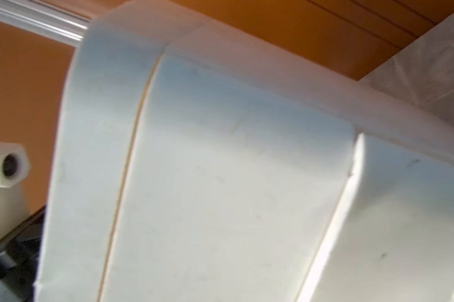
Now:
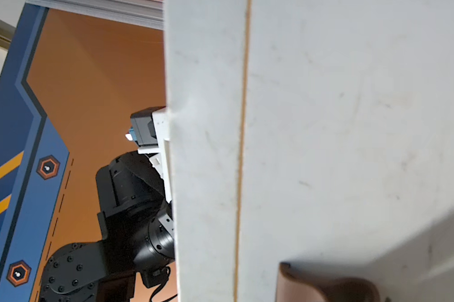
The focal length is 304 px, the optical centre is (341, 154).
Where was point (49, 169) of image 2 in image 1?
out of view
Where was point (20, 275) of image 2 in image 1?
out of view
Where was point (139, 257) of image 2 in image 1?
out of view
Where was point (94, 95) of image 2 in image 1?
out of view
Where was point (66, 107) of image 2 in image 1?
out of view
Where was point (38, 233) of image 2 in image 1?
out of view
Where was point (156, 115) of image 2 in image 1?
out of view
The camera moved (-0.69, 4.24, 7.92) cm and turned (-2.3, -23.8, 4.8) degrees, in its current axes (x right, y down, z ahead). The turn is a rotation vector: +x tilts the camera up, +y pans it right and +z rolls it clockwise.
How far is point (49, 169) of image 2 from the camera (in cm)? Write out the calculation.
Same point in image 1: out of view, so can't triangulate
Estimated depth ≈ 61.9 cm
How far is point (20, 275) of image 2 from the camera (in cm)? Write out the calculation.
Same point in image 1: out of view, so can't triangulate
Estimated depth ≈ 60.0 cm
